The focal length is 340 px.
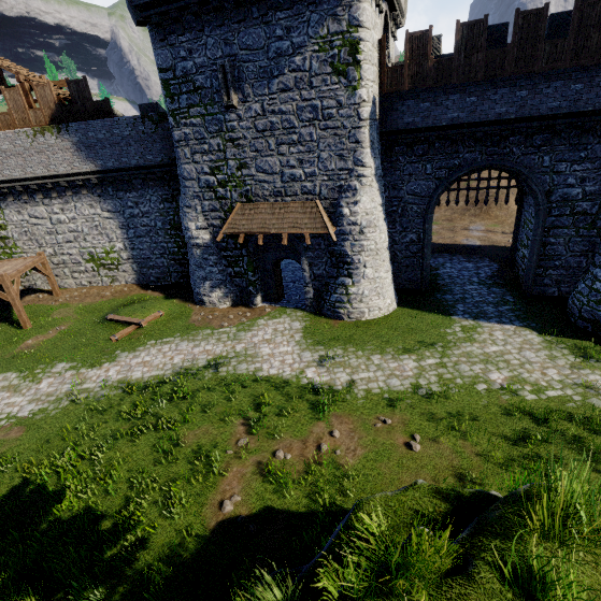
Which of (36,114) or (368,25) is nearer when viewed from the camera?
(368,25)

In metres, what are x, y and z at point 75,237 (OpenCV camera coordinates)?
(-14.64, -4.17, 22.35)

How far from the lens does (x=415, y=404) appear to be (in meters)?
11.7

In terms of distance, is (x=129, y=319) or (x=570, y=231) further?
(x=129, y=319)

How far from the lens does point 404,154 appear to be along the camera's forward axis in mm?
16745

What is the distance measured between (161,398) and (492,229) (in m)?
28.7

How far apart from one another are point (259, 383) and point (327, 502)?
5589mm

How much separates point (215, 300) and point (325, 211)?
8.34 m

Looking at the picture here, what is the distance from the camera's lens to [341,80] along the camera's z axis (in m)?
13.4

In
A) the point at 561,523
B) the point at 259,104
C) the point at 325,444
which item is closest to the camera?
the point at 561,523

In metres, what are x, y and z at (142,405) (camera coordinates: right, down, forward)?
(-5.73, 3.80, 12.66)

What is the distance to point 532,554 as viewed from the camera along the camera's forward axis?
171 inches

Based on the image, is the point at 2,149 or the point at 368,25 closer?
the point at 368,25

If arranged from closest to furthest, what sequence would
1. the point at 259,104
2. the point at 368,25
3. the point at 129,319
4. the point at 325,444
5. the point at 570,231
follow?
the point at 325,444, the point at 368,25, the point at 259,104, the point at 570,231, the point at 129,319

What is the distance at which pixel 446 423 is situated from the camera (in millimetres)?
10901

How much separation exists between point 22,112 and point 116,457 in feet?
67.1

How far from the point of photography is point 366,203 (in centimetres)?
1515

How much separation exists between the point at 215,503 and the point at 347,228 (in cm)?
1159

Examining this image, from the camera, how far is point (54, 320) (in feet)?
66.1

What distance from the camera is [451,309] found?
17.2 metres

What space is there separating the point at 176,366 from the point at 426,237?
13.8 m

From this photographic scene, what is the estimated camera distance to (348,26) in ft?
41.1

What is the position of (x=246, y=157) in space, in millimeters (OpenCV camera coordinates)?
(-2554, -6827, 16143)
